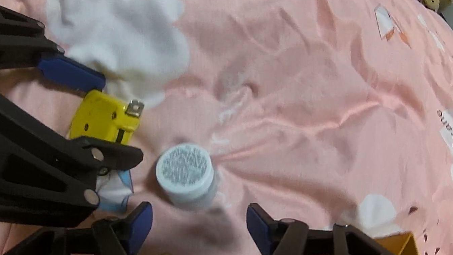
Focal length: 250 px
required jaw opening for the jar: 4cm
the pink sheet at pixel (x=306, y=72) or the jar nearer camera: the jar
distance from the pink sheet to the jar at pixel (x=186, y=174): 14cm
